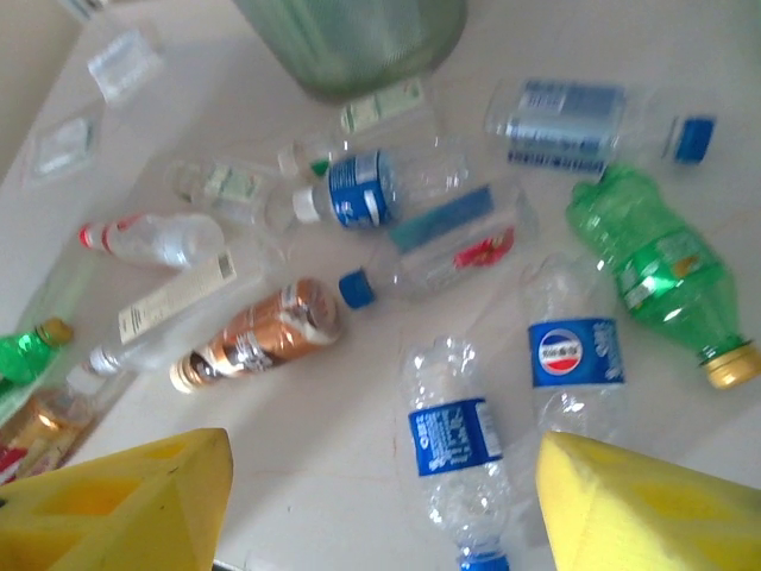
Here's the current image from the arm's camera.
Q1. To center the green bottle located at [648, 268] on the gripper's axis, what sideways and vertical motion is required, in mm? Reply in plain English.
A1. The sideways and vertical offset from the gripper's axis to the green bottle located at [648, 268] is 166 millimetres to the right and 49 millimetres down.

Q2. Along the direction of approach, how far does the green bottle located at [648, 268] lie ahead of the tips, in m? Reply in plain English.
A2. Projected onto the approach axis, the distance from the fingertips to the green bottle located at [648, 268] comes to 0.198 metres.

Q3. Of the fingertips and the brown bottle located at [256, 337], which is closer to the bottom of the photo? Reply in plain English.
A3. The fingertips are closer to the bottom edge than the brown bottle located at [256, 337].

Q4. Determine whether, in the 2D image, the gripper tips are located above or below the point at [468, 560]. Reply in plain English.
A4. In the 2D image, the gripper tips are above the point at [468, 560].

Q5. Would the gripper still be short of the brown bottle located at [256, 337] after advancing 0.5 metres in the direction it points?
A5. no

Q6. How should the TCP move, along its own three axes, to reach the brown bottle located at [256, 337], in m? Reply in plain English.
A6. Measured from the fingertips in gripper coordinates, the brown bottle located at [256, 337] lies 0.100 metres to the left, 0.131 metres down and 0.243 metres forward.

